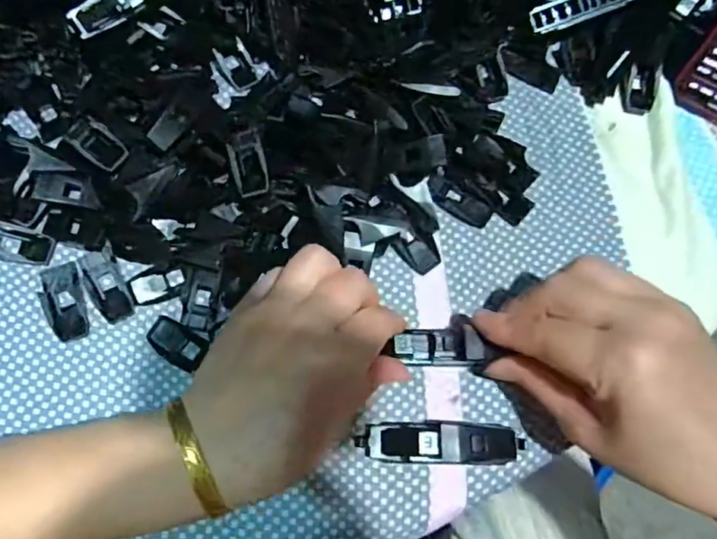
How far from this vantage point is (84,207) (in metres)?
0.30

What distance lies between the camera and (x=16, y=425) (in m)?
0.28

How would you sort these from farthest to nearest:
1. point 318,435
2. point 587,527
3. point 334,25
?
point 587,527, point 334,25, point 318,435

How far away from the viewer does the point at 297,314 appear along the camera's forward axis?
238 mm

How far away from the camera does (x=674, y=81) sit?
35.6 cm

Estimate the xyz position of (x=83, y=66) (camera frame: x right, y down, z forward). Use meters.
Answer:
(-0.160, -0.118, 0.317)

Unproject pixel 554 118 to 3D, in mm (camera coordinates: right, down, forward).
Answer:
(122, -94, 352)

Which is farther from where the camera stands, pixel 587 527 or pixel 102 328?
pixel 587 527

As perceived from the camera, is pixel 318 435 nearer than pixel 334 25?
Yes

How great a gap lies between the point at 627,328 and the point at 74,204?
276 mm

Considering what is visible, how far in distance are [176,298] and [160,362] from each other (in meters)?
0.04

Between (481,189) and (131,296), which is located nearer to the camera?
(131,296)

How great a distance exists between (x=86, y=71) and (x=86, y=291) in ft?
0.43

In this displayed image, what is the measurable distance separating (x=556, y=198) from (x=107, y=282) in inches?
10.18

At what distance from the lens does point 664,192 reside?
13.51 inches

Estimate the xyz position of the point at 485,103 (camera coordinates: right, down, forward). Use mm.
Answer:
(78, -102, 346)

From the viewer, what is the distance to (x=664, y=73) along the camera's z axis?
1.169ft

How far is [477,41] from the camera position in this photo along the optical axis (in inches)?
13.61

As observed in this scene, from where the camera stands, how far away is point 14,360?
28.3cm

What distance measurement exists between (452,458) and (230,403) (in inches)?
4.29

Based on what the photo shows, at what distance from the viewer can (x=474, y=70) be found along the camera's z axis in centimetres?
34.5

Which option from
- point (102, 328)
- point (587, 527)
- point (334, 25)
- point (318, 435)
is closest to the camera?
point (318, 435)

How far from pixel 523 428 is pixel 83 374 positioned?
0.23 m
